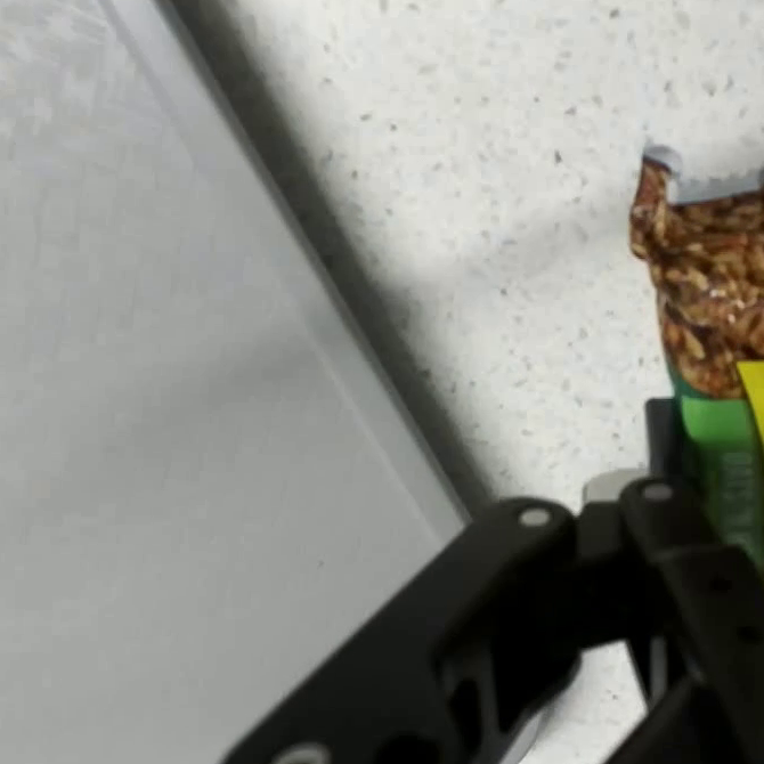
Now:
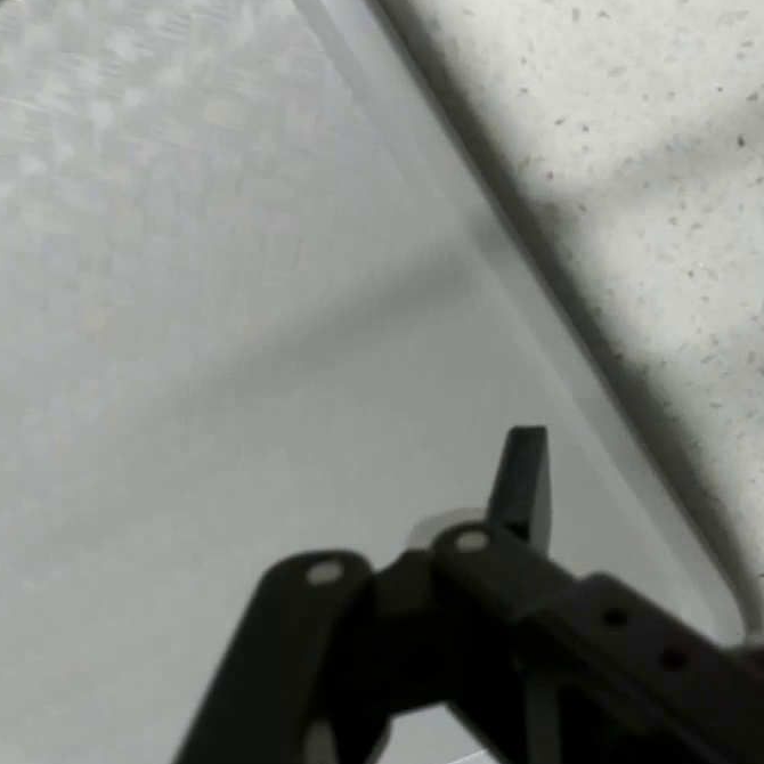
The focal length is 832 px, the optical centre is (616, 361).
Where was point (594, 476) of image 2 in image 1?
[399, 496]
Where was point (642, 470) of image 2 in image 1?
[438, 496]
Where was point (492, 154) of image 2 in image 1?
[292, 145]
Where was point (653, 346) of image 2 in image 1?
[464, 365]
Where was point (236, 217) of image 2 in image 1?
[9, 185]
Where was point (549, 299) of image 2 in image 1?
[338, 307]
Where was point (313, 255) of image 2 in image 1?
[94, 235]
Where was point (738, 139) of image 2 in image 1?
[556, 156]
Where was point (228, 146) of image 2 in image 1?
[0, 107]
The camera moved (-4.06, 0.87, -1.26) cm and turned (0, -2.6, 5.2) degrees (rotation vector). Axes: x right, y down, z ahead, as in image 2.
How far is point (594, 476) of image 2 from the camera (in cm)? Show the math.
In image 1: (399, 496)
Lens distortion: small
Corrected for the turn = (399, 496) rotated by (0, 2.6, -5.2) degrees = (452, 512)
Shift in x = 452 - 594 = -142 px
Pixels from centre = 452 - 616 = -164 px
Depth = (focal length * move right - pixels from centre * move ahead) / shift = (832 * (-4.06) - (-164) * (-1.26)) / (-142) = (-3377.92 - 206.64) / (-142) = -3584.56 / (-142) = 25.2 cm
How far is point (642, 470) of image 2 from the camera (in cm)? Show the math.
In image 1: (438, 496)
Lens distortion: small
Corrected for the turn = (438, 496) rotated by (0, 2.6, -5.2) degrees = (490, 509)
Shift in x = 490 - 642 = -152 px
Pixels from centre = 490 - 616 = -126 px
Depth = (focal length * move right - pixels from centre * move ahead) / shift = (832 * (-4.06) - (-126) * (-1.26)) / (-152) = (-3377.92 - 158.76) / (-152) = -3536.68 / (-152) = 23.3 cm
